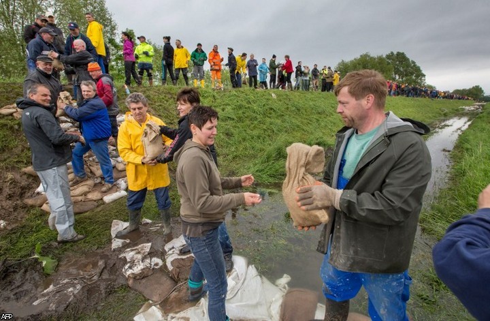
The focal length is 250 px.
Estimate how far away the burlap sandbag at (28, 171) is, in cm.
503.1
